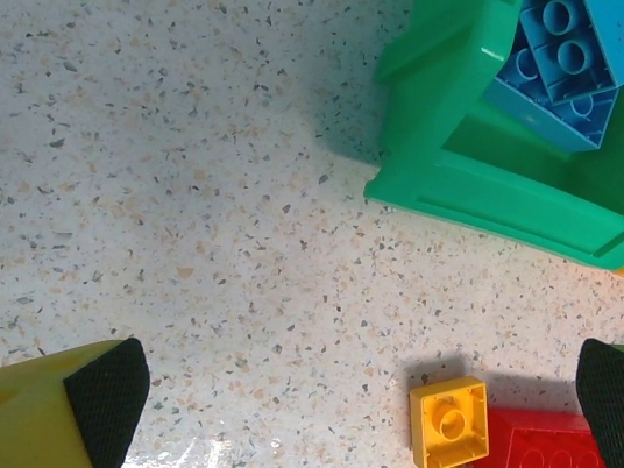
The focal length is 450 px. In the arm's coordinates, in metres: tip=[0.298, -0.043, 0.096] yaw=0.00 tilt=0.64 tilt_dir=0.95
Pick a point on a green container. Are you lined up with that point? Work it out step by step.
Green container: at (497, 195)
Going straight down, the gripper lands at: (274, 297)
Gap right in the picture: about 0.072 m
Gap up in the picture: about 0.038 m
Picture right, in the arm's axes = (cos(yaw), sin(yaw)) = (cos(0.00), sin(0.00)) = (1.000, 0.000)
Picture up, in the arm's axes = (-sin(yaw), cos(yaw)) = (0.000, 1.000)
Move = gap right * picture right + gap up * picture up = 0.072 * (1.000, 0.000) + 0.038 * (0.000, 1.000) = (0.072, 0.038) m
Goal = tip + move = (0.298, -0.043) + (0.072, 0.038) = (0.370, -0.005) m
Length of the move = sqrt(0.072^2 + 0.038^2) = 0.081 m
Lined up (within 0.02 m)? 0.081 >= 0.02, so no
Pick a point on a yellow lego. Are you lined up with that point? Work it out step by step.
Yellow lego: at (449, 424)
Going straight down, the gripper lands at: (274, 297)
Gap right in the picture: about 0.072 m
Gap up in the picture: about -0.057 m
Picture right, in the arm's axes = (cos(yaw), sin(yaw)) = (cos(0.00), sin(0.00)) = (1.000, 0.000)
Picture up, in the arm's axes = (-sin(yaw), cos(yaw)) = (0.000, 1.000)
Move = gap right * picture right + gap up * picture up = 0.072 * (1.000, 0.000) + (-0.057) * (0.000, 1.000) = (0.072, -0.057) m
Goal = tip + move = (0.298, -0.043) + (0.072, -0.057) = (0.370, -0.100) m
Length of the move = sqrt(0.072^2 + (-0.057)^2) = 0.092 m
Lined up (within 0.02 m)? 0.092 >= 0.02, so no
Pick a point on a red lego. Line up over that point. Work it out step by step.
Red lego: at (543, 451)
Going straight down, the gripper lands at: (274, 297)
Gap right in the picture: about 0.111 m
Gap up in the picture: about -0.070 m
Picture right, in the arm's axes = (cos(yaw), sin(yaw)) = (cos(0.00), sin(0.00)) = (1.000, 0.000)
Picture up, in the arm's axes = (-sin(yaw), cos(yaw)) = (0.000, 1.000)
Move = gap right * picture right + gap up * picture up = 0.111 * (1.000, 0.000) + (-0.070) * (0.000, 1.000) = (0.111, -0.070) m
Goal = tip + move = (0.298, -0.043) + (0.111, -0.070) = (0.409, -0.113) m
Length of the move = sqrt(0.111^2 + (-0.070)^2) = 0.131 m
Lined up before the move (within 0.02 m)? 0.131 >= 0.02, so no
